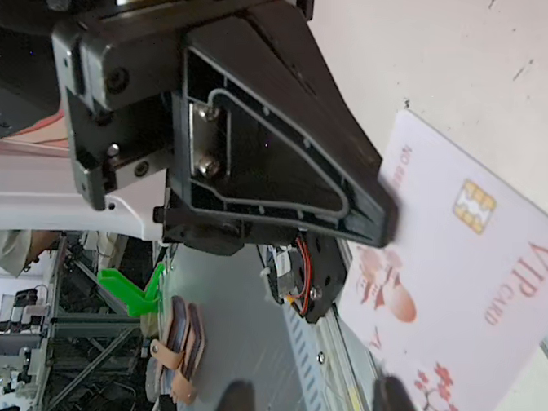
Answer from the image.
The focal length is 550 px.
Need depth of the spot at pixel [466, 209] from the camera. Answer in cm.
approx. 13.0cm

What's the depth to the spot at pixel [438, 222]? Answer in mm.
approx. 139mm

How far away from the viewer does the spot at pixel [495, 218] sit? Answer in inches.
approx. 4.9in

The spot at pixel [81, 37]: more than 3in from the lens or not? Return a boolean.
true

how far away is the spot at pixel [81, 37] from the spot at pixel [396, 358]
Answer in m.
approx. 0.128m

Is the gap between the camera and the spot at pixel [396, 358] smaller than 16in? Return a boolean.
true

